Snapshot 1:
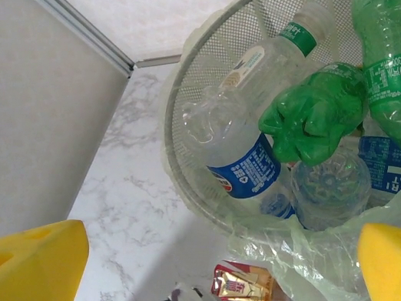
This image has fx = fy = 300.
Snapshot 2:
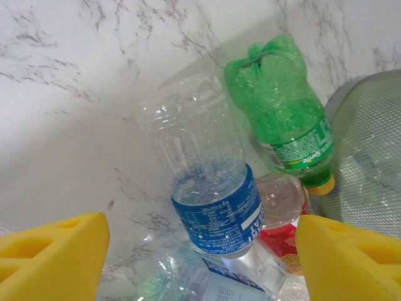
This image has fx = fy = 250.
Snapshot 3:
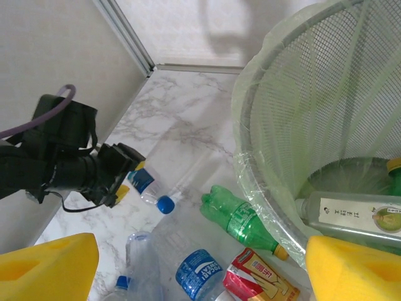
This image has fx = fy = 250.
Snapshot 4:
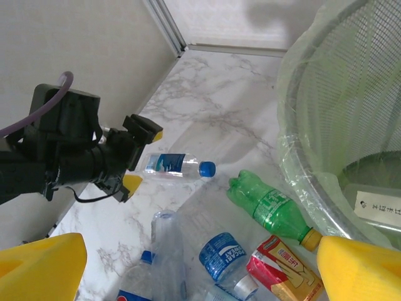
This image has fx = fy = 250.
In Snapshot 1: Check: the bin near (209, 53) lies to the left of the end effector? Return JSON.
{"estimate": true}
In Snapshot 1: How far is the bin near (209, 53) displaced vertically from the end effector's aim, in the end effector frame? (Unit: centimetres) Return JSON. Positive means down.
{"down_cm": -0.1}
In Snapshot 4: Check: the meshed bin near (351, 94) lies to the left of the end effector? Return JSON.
{"estimate": false}
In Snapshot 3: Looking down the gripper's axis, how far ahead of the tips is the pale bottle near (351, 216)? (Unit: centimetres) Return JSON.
{"estimate_cm": 17.7}
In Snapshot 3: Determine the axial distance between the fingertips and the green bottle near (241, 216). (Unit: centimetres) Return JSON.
{"estimate_cm": 23.3}
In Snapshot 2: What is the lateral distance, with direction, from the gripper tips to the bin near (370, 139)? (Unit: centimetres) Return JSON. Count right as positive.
{"right_cm": 16.1}
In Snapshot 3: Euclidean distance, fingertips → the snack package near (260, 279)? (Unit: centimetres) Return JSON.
{"estimate_cm": 27.7}
